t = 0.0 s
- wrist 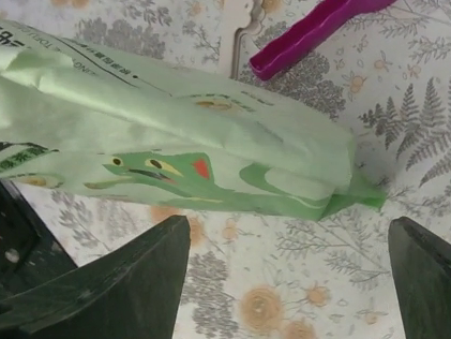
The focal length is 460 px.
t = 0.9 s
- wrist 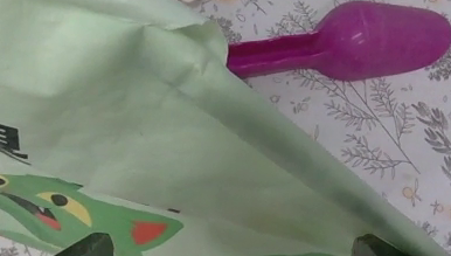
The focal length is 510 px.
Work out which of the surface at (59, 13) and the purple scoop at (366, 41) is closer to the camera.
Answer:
the surface at (59, 13)
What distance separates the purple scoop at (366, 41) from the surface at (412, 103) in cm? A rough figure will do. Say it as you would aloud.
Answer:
seven centimetres
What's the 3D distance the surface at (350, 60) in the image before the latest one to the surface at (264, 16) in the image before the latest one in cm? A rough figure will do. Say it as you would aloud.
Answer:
eleven centimetres
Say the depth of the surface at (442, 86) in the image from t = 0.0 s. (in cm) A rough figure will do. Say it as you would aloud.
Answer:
thirty-seven centimetres
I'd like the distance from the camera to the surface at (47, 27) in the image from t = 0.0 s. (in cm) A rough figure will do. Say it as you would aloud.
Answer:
sixty-five centimetres
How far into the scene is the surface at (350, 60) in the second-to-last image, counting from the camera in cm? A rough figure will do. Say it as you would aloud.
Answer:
forty-two centimetres
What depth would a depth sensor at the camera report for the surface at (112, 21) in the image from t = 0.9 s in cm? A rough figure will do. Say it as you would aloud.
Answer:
ten centimetres
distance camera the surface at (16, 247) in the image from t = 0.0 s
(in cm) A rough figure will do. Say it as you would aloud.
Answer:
fifty-seven centimetres
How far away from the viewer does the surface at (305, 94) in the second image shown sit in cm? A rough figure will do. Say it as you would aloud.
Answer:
forty-one centimetres
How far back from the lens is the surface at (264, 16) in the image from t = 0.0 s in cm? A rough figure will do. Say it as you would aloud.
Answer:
forty-eight centimetres
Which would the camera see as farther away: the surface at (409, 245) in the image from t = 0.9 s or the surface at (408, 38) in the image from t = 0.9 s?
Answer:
the surface at (408, 38) in the image from t = 0.9 s
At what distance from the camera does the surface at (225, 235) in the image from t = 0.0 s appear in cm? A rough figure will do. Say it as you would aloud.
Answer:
forty-four centimetres
